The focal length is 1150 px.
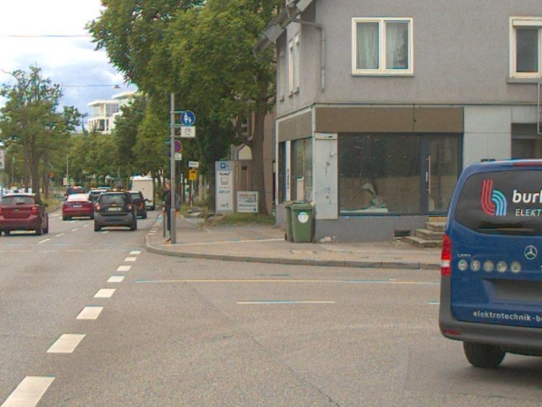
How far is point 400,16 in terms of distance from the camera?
103 ft

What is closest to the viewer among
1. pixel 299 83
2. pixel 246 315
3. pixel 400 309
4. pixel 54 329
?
pixel 54 329

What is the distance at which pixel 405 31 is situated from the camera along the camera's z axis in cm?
3170

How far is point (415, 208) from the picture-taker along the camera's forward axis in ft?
105

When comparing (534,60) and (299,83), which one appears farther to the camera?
(299,83)

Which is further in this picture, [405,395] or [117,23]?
[117,23]

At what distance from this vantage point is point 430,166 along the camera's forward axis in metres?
31.6

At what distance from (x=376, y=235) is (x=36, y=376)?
22.6 metres

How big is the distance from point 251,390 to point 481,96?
23.9 metres

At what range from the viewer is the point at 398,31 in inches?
1247

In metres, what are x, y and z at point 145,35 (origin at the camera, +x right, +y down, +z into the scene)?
(-5.27, -6.73, 47.94)

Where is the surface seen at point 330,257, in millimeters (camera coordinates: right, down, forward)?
(1305, 1113, 25133)

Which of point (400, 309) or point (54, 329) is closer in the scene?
point (54, 329)

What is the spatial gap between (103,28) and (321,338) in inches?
1536

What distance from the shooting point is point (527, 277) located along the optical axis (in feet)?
31.3

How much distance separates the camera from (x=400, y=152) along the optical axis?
38374 mm

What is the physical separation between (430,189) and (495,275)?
2212 cm

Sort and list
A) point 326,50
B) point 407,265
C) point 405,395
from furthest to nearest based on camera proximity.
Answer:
1. point 326,50
2. point 407,265
3. point 405,395

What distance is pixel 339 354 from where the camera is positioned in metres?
11.3

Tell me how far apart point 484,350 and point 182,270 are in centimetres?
1287

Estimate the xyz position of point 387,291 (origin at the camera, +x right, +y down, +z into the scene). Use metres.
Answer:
(1.92, 1.38, 19.05)

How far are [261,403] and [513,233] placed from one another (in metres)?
2.61

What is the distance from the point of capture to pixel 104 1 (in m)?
50.7
